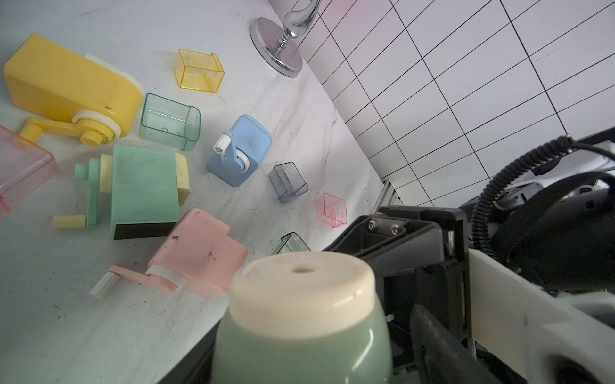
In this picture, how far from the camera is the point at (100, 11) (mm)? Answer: That's 290 mm.
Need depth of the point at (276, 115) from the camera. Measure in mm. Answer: Estimated at 472 mm.
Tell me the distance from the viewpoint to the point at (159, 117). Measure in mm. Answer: About 283 mm.
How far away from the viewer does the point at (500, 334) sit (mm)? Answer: 116 mm from the camera.
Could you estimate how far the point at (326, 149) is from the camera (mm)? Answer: Depth: 564 mm.
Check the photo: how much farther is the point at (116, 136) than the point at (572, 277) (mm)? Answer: Something like 94 mm.
